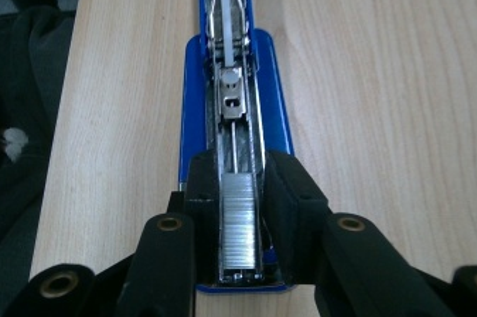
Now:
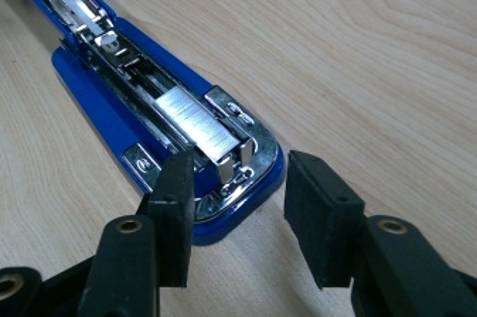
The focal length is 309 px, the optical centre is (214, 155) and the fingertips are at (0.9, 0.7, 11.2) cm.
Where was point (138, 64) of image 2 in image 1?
[237, 119]
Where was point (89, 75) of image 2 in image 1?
[203, 82]
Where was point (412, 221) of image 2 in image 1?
out of view
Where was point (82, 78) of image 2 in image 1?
[198, 81]
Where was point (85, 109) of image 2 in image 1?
[183, 113]
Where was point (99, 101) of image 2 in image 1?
[198, 111]
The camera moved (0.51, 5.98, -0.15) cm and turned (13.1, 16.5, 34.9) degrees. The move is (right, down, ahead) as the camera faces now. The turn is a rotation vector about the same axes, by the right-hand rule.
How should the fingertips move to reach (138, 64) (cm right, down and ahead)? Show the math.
In image 1: (237, 119)
Lens distortion: small
Without the rotation = (237, 119) rotated by (-13.1, -16.5, -34.9) degrees = (148, 206)
Parallax in y = 206 - 64 = 142 px
Pixels from centre = 206 - 155 = 51 px
Depth = (focal length * move down - pixels from centre * move ahead) / parallax = (309 * 5.98 - 51 * (-0.15)) / 142 = (1847.82 - (-7.65)) / 142 = 1855.47 / 142 = 13.1 cm
Right of the camera = (x - centre x) * depth / focal length = (138 - 214) * 13.1 / 309 = -3.2 cm
Down from the camera = (y - centre y) * depth / focal length = (64 - 155) * 13.1 / 309 = -3.9 cm
Offset = (right, down, depth) - fingertips = (-3.2, -3.9, 13.1) - (0.9, 0.7, 11.2) = (-4.1, -4.6, 1.9) cm
Is that point where the fingertips would close? no
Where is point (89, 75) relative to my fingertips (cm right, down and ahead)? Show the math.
In image 1: (203, 82)
Lens distortion: small
Without the rotation = (203, 82) rotated by (-13.1, -16.5, -34.9) degrees = (96, 195)
Parallax in y = 195 - 75 = 120 px
Pixels from centre = 195 - 155 = 40 px
Depth = (focal length * move down - pixels from centre * move ahead) / parallax = (309 * 5.98 - 40 * (-0.15)) / 120 = (1847.82 - (-6)) / 120 = 1853.82 / 120 = 15.4 cm
Right of the camera = (x - centre x) * depth / focal length = (89 - 214) * 15.4 / 309 = -6.2 cm
Down from the camera = (y - centre y) * depth / focal length = (75 - 155) * 15.4 / 309 = -4.0 cm
Offset = (right, down, depth) - fingertips = (-6.2, -4.0, 15.4) - (0.9, 0.7, 11.2) = (-7.1, -4.7, 4.2) cm
Is that point where the fingertips would close? no
